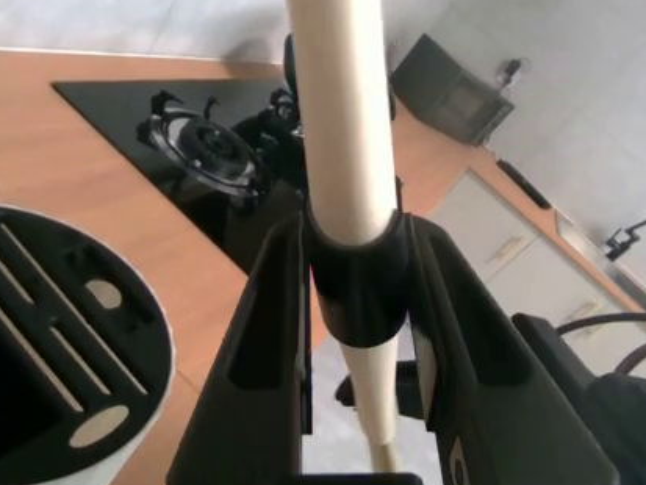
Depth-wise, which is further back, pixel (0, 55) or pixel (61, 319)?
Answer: pixel (0, 55)
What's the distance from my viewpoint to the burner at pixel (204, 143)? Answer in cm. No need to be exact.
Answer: 73
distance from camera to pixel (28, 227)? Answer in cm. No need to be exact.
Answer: 25
